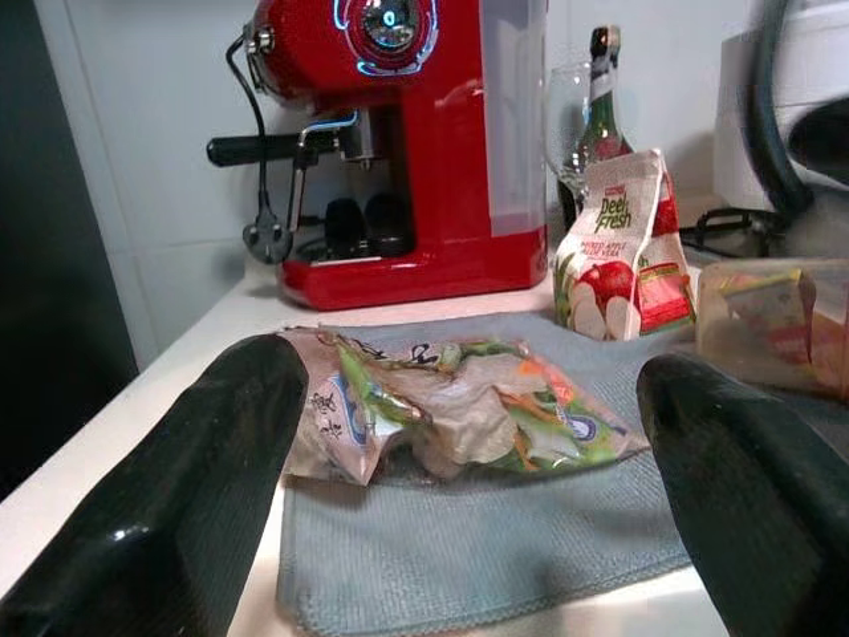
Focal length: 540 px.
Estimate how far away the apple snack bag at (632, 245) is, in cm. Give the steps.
Real size ~ 7.9 cm
Edge pixels: (556, 259), (679, 238)
Size in the image = sqrt((679 - 556)**2 + (259 - 238)**2) = 125 px
Distance = focal length * real size / size in the image = 540 * 7.9 / 125 = 34.1 cm
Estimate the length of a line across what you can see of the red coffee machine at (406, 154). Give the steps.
Real size ~ 27.5 cm
Edge pixels: (254, 154), (540, 154)
Size in the image = 540 - 254 = 286 px
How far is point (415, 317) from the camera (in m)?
0.451
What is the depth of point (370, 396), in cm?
19.0
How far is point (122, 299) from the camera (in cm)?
69.5
